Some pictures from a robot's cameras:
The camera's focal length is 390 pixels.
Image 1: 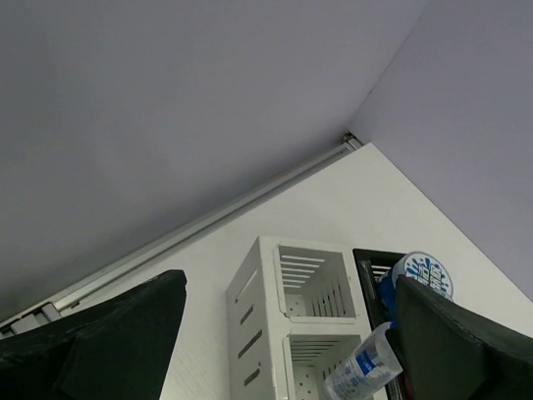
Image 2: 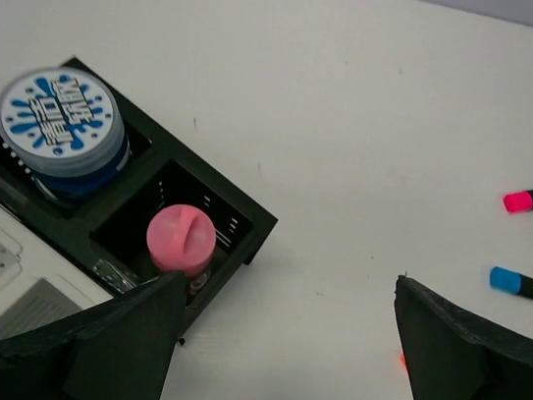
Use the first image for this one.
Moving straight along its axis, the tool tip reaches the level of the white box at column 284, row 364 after 4.1 cm.
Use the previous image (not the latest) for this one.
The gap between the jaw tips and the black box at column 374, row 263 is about 29.4 cm.
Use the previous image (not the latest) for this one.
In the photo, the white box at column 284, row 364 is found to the left of the gripper.
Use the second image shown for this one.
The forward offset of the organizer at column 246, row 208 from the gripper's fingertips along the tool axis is 10.8 cm.
